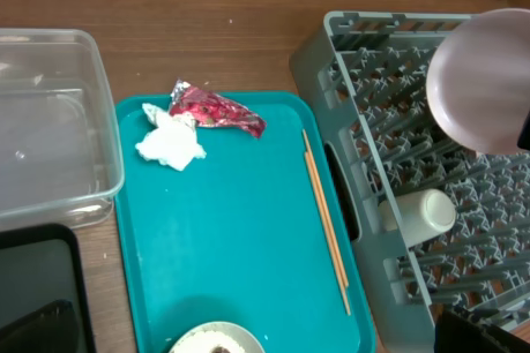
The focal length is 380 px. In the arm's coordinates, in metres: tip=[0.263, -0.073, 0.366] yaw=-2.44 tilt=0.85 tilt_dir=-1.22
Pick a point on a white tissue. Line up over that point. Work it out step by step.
White tissue: pixel (169, 145)
Where the gripper would land: (136, 315)
Error right in the image ~ 0.015 m
Error up in the image ~ 0.202 m
Image right, in the arm's axes = (cos(yaw), sin(yaw)) = (cos(-2.44), sin(-2.44)) = (-0.764, -0.645)
Image up, in the arm's axes = (-sin(yaw), cos(yaw)) = (0.645, -0.764)
Move = error right * image right + error up * image up = 0.015 * (-0.764, -0.645) + 0.202 * (0.645, -0.764) = (0.119, -0.164) m
Goal = tip + move = (0.263, -0.073) + (0.119, -0.164) = (0.382, -0.237) m
Distance to move = sqrt(0.119**2 + (-0.164)**2) = 0.203 m
Lined up to begin with (within 0.02 m)? 0.203 >= 0.02, so no
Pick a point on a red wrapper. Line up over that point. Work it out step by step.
Red wrapper: pixel (217, 112)
Where the gripper would land: (136, 315)
Error right in the image ~ 0.074 m
Error up in the image ~ 0.265 m
Image right, in the arm's axes = (cos(yaw), sin(yaw)) = (cos(-2.44), sin(-2.44)) = (-0.764, -0.645)
Image up, in the arm's axes = (-sin(yaw), cos(yaw)) = (0.645, -0.764)
Move = error right * image right + error up * image up = 0.074 * (-0.764, -0.645) + 0.265 * (0.645, -0.764) = (0.114, -0.250) m
Goal = tip + move = (0.263, -0.073) + (0.114, -0.250) = (0.377, -0.323) m
Distance to move = sqrt(0.114**2 + (-0.250)**2) = 0.275 m
Lined up to begin with (within 0.02 m)? 0.275 >= 0.02, so no
